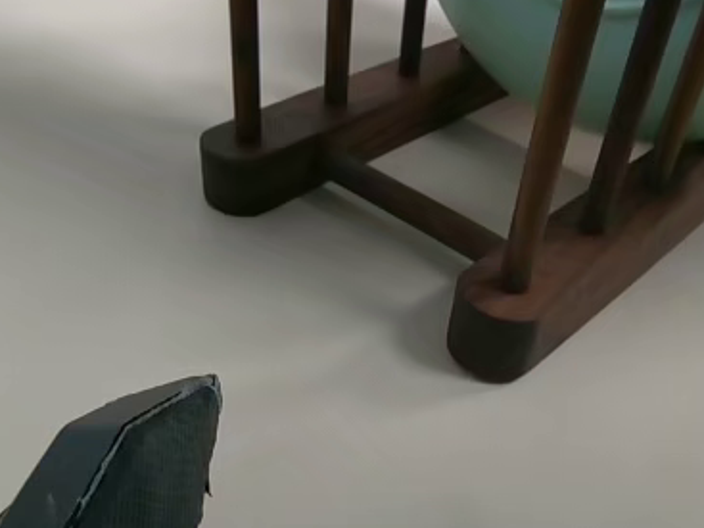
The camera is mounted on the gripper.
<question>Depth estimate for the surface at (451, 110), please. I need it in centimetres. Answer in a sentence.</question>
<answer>The estimated depth of the surface at (451, 110) from the camera is 29.5 centimetres.</answer>
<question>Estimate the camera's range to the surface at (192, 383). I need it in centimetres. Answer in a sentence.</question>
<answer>The camera sees the surface at (192, 383) at a depth of 9.7 centimetres.</answer>
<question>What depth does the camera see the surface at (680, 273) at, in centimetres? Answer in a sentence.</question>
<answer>The surface at (680, 273) sits 22.9 centimetres from the camera.</answer>
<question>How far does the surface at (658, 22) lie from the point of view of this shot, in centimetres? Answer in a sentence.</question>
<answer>From where the picture was taken, the surface at (658, 22) is about 17.2 centimetres away.</answer>
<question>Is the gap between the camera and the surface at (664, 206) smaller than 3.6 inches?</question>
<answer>No.</answer>
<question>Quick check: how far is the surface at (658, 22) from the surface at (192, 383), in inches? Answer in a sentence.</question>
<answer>Taking depth into account, the surface at (658, 22) and the surface at (192, 383) are 5.3 inches apart.</answer>
